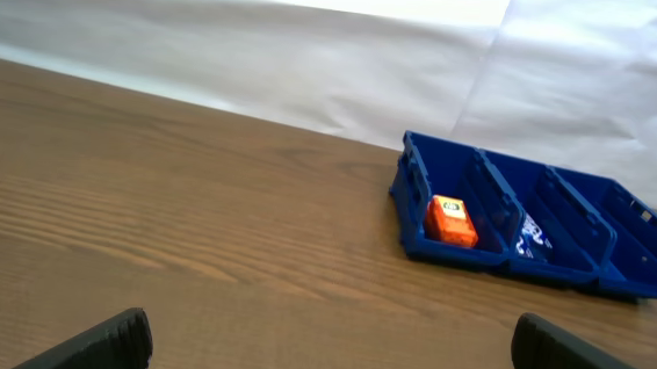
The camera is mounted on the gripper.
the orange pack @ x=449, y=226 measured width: 1.9 inches
